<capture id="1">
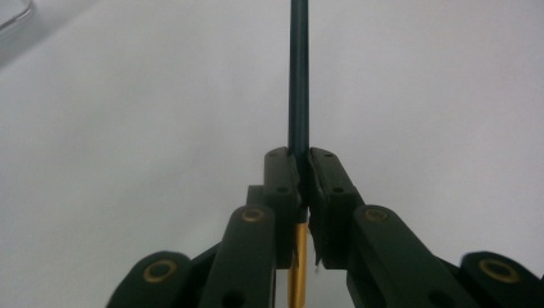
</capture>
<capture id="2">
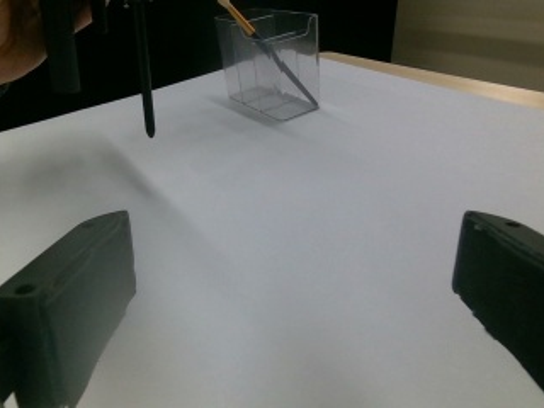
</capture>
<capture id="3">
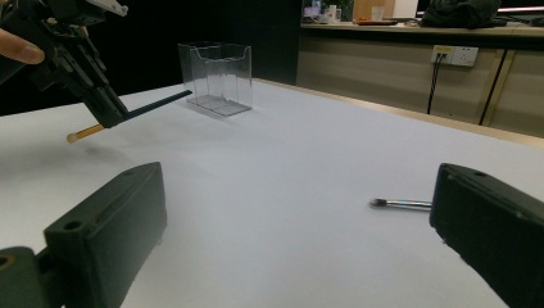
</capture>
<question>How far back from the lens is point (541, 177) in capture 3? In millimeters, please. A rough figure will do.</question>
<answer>269 millimetres</answer>
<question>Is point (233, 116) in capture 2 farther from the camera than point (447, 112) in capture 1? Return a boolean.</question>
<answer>True</answer>
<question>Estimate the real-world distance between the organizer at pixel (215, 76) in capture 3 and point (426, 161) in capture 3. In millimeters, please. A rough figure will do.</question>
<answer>306 millimetres</answer>
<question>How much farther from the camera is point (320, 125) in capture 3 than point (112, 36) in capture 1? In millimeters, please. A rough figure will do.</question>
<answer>249 millimetres</answer>
